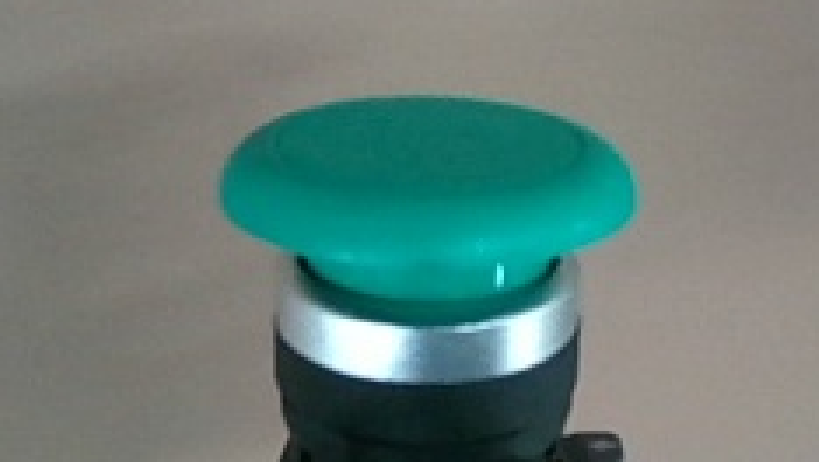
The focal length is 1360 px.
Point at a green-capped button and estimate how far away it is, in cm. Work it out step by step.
Location: (425, 194)
Edges: (222, 199), (638, 199)
Size in the image = 638 − 222 = 416 px
Actual size ≈ 3.7 cm
Distance from the camera = focal length × actual size / size in the image = 1360 × 3.7 / 416 = 12.1 cm
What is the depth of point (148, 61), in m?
0.240
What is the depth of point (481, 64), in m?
0.248
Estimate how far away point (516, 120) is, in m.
0.132
